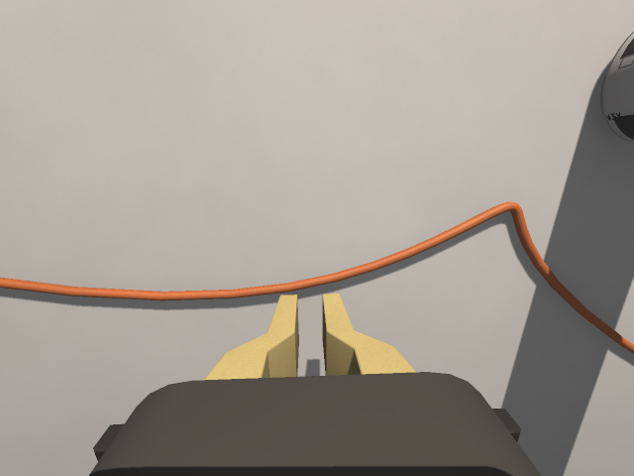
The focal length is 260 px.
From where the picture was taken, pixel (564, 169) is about 12.8 cm away.
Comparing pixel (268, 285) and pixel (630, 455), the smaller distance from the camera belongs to pixel (268, 285).
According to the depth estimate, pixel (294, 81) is 11.2 cm from the camera.
